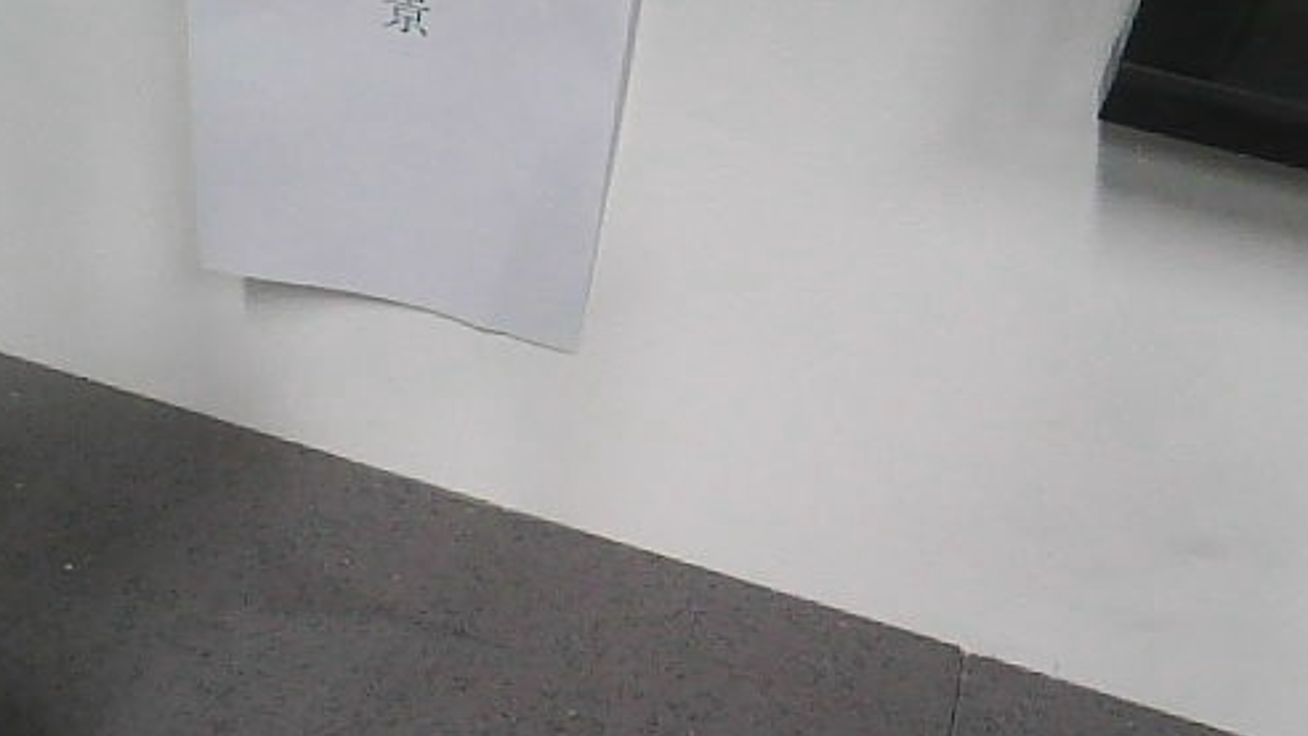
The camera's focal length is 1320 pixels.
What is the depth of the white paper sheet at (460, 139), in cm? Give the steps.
Actual span ~ 21.4 cm
Edges: (195, 139), (612, 139)
Apparent span = 612 - 195 = 417 px
Depth = focal length * actual span / apparent span = 1320 * 21.4 / 417 = 67.7 cm
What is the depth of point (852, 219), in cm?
61.7
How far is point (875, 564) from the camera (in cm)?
72.2
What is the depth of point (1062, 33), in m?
0.55
